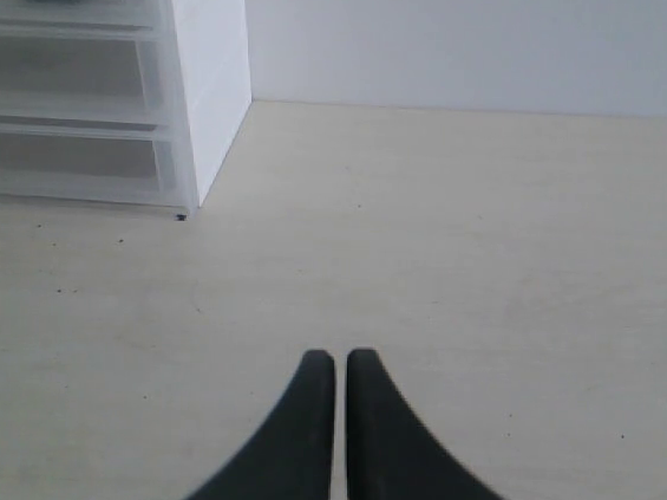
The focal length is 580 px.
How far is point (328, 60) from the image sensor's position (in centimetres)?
64.3

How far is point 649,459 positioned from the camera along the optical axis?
0.306m

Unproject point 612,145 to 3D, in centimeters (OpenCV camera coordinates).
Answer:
(29.0, -10.8, 60.1)

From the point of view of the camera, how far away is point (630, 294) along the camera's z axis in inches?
16.17

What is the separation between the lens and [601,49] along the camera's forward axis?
607 mm

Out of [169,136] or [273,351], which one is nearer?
[273,351]

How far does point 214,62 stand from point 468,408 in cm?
35.4

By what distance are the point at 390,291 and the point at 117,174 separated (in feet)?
0.801

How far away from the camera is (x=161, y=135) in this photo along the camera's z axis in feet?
1.457

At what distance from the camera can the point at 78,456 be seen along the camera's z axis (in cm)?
30.4

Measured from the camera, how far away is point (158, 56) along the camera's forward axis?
1.344 ft

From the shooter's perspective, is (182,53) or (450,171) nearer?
(182,53)

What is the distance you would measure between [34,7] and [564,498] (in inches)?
17.31

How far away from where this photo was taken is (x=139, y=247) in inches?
17.58

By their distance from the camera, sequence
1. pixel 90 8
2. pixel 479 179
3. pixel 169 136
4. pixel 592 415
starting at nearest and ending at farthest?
pixel 592 415
pixel 90 8
pixel 169 136
pixel 479 179

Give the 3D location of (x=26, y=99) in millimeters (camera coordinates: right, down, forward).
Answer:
(-231, -113, 446)

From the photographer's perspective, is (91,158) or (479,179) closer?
(91,158)

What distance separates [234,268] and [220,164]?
0.154 meters

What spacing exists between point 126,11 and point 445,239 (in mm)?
283

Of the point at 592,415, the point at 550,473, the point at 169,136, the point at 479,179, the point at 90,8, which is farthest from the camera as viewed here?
the point at 479,179

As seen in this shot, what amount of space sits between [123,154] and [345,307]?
8.66 inches

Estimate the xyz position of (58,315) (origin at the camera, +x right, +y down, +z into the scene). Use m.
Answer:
(-0.178, 0.042, 0.387)

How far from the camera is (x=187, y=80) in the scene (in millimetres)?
432
